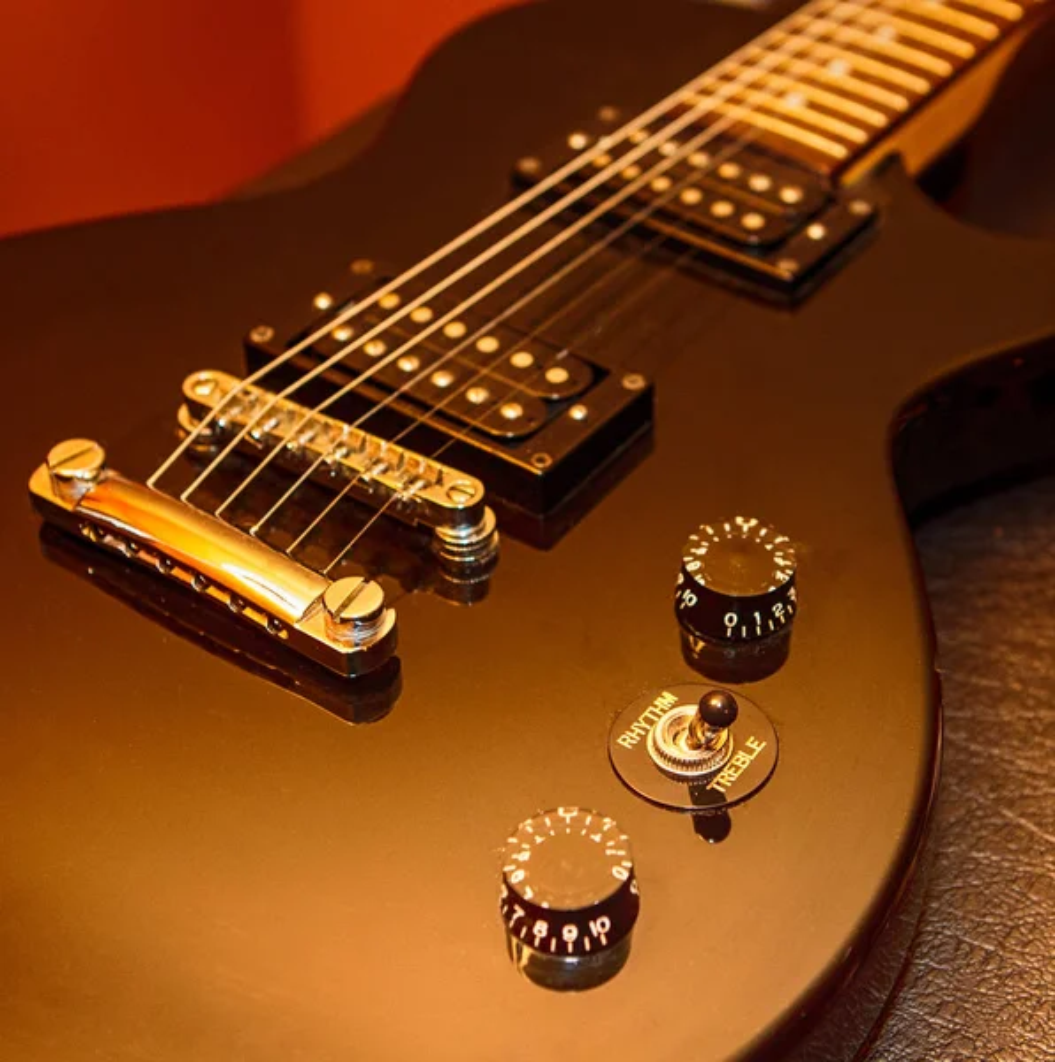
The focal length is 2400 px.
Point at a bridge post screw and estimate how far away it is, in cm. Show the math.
Location: (353, 609)
Edge pixels: (347, 643), (358, 577)
Size in the image = √((358 - 347)² + (643 - 577)²) = 67 px
Actual size ≈ 1.5 cm
Depth = focal length × actual size / size in the image = 2400 × 1.5 / 67 = 53.7 cm
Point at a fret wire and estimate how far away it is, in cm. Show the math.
Location: (804, 115)
Edge pixels: (739, 91), (868, 138)
Size in the image = √((868 - 739)² + (138 - 91)²) = 137 px
Actual size ≈ 4.2 cm
Depth = focal length × actual size / size in the image = 2400 × 4.2 / 137 = 73.6 cm
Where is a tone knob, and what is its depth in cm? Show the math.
Location: (569, 896)
Edge pixels: (567, 808), (570, 986)
Size in the image = √((570 - 567)² + (986 - 808)²) = 178 px
Actual size ≈ 3.7 cm
Depth = focal length × actual size / size in the image = 2400 × 3.7 / 178 = 49.9 cm
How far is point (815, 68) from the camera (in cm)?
76.3
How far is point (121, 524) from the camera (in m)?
0.57
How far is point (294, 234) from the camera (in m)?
0.69
